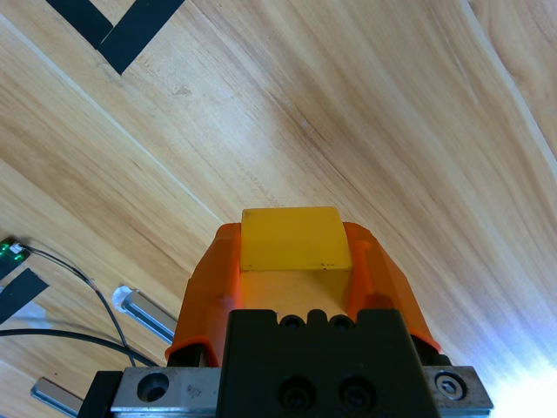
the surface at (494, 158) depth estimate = 0.242 metres
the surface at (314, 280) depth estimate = 0.124 metres
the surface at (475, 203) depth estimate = 0.259 metres
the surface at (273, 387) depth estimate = 0.065 metres
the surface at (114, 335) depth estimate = 0.347 metres
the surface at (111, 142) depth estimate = 0.248 metres
